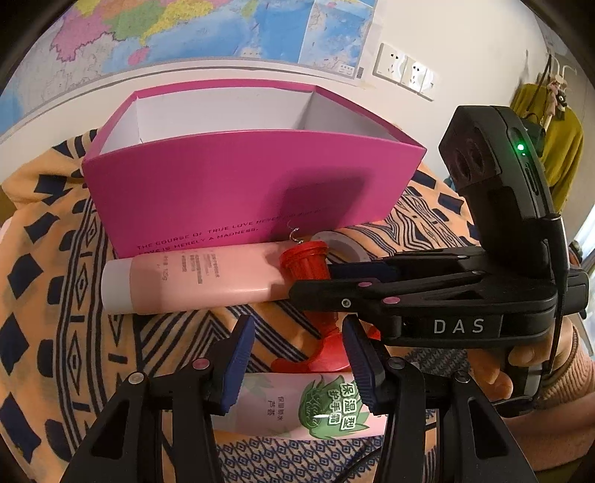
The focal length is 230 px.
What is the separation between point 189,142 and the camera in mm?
98

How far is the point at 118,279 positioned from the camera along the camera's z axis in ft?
0.373

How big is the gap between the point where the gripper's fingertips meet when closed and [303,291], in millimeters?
18

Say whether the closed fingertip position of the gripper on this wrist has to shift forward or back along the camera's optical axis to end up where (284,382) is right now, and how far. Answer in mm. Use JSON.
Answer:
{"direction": "back", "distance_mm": 25}

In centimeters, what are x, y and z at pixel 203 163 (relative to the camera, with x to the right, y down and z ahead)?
(-5.3, -5.5, 11.2)

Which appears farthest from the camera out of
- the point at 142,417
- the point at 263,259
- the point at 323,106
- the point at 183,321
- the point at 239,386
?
the point at 323,106

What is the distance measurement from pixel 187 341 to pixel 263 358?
0.051 m

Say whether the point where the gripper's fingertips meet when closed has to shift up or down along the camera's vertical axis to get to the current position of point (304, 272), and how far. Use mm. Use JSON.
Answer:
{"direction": "up", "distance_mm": 28}

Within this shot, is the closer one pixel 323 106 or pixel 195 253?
pixel 195 253

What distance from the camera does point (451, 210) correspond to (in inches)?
13.49

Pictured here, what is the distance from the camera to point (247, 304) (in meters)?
0.158

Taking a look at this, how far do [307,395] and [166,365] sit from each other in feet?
0.291

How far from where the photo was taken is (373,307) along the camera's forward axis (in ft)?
0.326

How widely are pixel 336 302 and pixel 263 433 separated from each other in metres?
0.079

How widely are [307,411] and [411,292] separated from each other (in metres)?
0.077

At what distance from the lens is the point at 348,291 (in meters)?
0.115

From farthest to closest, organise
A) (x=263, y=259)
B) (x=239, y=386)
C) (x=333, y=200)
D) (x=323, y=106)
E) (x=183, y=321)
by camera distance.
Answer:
(x=323, y=106) → (x=333, y=200) → (x=263, y=259) → (x=183, y=321) → (x=239, y=386)

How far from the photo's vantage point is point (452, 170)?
0.404 feet

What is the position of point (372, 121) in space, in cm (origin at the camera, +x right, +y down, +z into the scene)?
(9.3, -17.8, 24.1)

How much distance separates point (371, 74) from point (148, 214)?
50.2 cm

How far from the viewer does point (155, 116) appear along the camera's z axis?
8.96 inches

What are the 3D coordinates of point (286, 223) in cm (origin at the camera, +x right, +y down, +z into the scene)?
(-1.0, -3.2, 19.0)

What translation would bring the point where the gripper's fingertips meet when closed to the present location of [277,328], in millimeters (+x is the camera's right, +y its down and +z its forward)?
(-14, 11, 21)

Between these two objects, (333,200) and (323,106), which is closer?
(333,200)

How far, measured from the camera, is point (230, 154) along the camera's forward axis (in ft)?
0.383

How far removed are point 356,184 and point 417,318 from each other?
0.463 feet

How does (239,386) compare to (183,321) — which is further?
(183,321)
